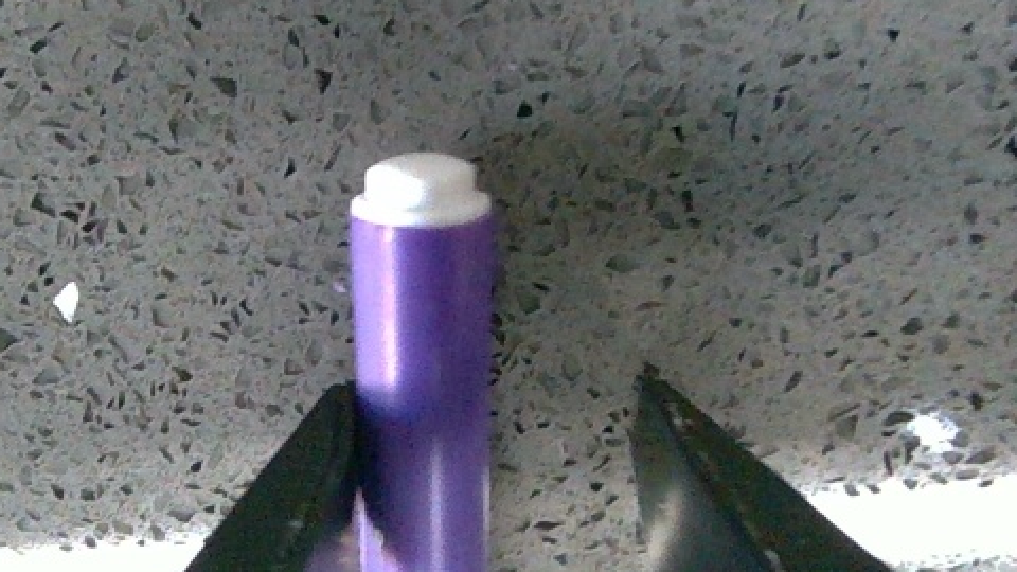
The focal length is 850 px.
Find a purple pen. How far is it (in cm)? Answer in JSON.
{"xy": [422, 229], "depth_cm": 8.6}
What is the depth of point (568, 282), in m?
0.102
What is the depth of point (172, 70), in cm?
10.0
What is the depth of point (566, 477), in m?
0.107
